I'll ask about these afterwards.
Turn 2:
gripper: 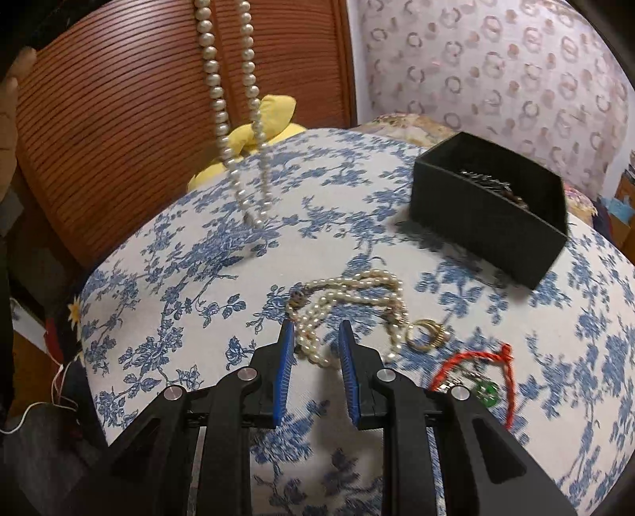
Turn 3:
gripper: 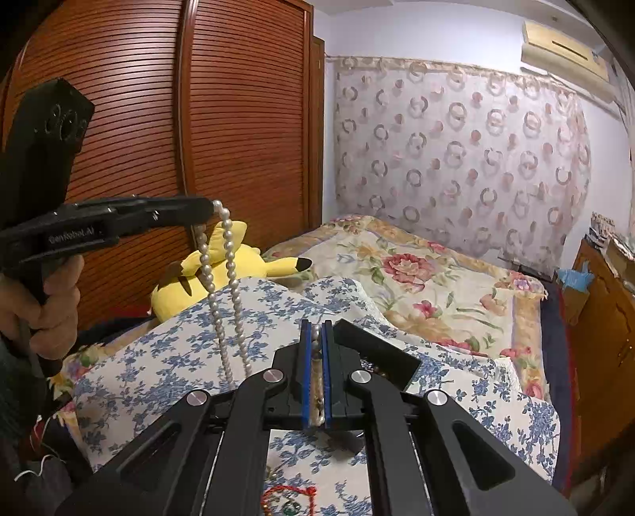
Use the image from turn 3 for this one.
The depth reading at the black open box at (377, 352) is 30.4 centimetres.
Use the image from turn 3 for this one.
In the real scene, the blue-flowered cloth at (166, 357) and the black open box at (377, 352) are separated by 32.7 centimetres, point to point.
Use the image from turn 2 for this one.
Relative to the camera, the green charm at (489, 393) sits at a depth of 9.6 centimetres.
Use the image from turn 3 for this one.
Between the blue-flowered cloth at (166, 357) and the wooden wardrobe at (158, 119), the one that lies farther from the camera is the wooden wardrobe.
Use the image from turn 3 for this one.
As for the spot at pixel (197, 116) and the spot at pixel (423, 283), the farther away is the spot at pixel (423, 283).
